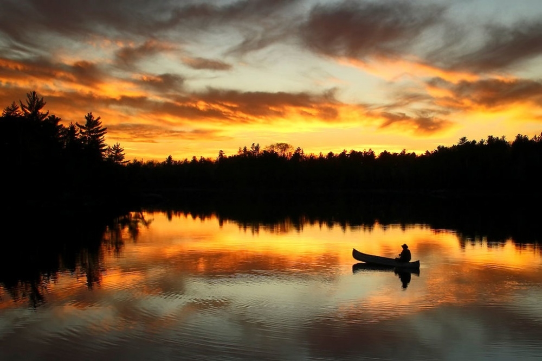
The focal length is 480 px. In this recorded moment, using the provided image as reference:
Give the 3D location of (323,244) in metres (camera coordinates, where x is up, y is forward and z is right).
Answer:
(-4.58, 34.25, 3.75)

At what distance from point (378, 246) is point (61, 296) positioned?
71.4 feet

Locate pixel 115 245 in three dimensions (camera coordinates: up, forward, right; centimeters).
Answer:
(-472, 3503, -1141)

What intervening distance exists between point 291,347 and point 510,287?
12.4 metres

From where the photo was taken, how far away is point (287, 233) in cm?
4072

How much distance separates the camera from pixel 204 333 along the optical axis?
1488cm

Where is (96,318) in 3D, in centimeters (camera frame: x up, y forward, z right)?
(-475, 1648, -603)

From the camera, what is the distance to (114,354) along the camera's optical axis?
1329 cm

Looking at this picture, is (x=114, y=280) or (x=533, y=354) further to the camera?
(x=114, y=280)

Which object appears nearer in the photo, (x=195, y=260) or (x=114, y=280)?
(x=114, y=280)

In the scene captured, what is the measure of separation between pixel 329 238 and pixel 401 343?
2383 centimetres

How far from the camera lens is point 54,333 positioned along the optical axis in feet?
49.5

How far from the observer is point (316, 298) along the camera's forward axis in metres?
18.9

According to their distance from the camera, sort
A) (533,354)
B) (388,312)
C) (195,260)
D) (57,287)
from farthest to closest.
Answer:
(195,260), (57,287), (388,312), (533,354)

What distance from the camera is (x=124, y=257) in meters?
29.2

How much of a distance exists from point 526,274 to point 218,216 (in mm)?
42441

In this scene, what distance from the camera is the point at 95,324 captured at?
15.8m

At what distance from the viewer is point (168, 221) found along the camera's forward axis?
55.0 metres

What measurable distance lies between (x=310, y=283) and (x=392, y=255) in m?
10.6

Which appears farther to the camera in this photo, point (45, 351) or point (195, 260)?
point (195, 260)

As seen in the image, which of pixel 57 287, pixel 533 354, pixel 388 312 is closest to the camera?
pixel 533 354

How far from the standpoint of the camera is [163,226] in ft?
163

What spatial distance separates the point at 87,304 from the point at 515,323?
15.4 metres
